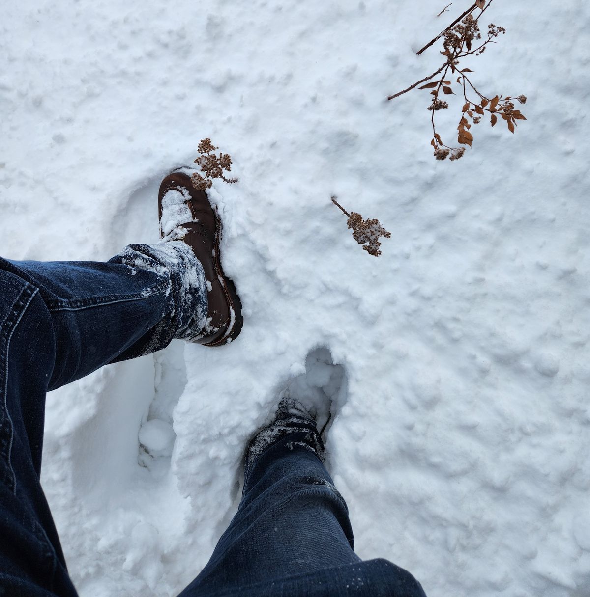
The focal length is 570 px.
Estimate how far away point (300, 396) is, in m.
1.06
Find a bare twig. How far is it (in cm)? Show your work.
Position in the image: (452, 69)
Edges: (459, 157), (476, 0)
Size in pixels = √((476 − 459)² + (157 − 0)²) = 158 px
Actual size ≈ 23.7 cm
Depth = focal length × actual size / size in pixels = 570 × 23.7 / 158 = 85.5 cm
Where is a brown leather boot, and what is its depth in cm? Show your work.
Position in the image: (204, 251)
Edges: (173, 172), (230, 340)
Size in pixels = √((230 − 173)² + (340 − 172)²) = 177 px
Actual size ≈ 30.7 cm
Depth = focal length × actual size / size in pixels = 570 × 30.7 / 177 = 98.9 cm
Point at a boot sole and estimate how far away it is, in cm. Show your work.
Position in the image: (226, 291)
Edges: (216, 205), (231, 341)
Size in pixels = √((231 − 216)² + (341 − 205)²) = 137 px
Actual size ≈ 23.6 cm
Depth = focal length × actual size / size in pixels = 570 × 23.6 / 137 = 98.2 cm
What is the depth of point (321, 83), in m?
0.97
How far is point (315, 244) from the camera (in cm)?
97.6
